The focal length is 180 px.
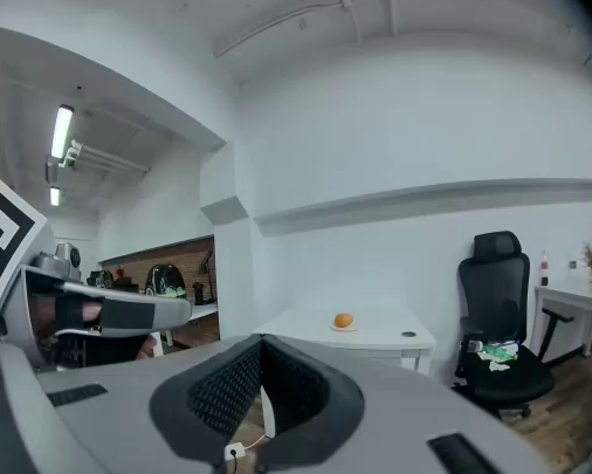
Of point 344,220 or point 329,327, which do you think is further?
point 344,220

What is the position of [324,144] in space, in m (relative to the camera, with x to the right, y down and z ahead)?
(0.217, -0.659, 1.201)

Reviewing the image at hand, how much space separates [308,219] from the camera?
4.422 feet

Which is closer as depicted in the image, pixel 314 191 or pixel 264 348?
pixel 264 348

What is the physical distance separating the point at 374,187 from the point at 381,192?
2.06 inches

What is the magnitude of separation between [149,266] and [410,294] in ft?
10.27

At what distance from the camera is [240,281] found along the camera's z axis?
129.9 centimetres

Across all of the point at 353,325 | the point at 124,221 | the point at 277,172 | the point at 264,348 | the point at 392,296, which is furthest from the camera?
the point at 124,221

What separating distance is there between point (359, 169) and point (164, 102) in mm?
1363

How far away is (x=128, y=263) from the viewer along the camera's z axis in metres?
2.40

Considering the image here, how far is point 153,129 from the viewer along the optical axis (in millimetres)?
1763

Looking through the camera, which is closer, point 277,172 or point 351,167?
point 351,167

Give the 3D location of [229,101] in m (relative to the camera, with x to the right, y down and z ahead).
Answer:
(-0.596, -1.337, 1.411)

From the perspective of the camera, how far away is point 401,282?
1084 millimetres

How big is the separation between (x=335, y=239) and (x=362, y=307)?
497 mm

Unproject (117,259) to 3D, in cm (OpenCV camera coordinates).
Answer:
(-366.6, 43.2, 255.7)

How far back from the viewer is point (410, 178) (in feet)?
3.25

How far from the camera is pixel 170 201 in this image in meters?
1.84

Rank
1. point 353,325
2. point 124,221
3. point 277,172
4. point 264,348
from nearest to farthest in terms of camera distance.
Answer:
point 264,348 → point 353,325 → point 277,172 → point 124,221

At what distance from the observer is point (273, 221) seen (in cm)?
145.1

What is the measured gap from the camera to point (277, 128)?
1.35 metres

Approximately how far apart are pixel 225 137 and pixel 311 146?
0.72 meters

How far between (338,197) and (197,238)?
138.4 centimetres
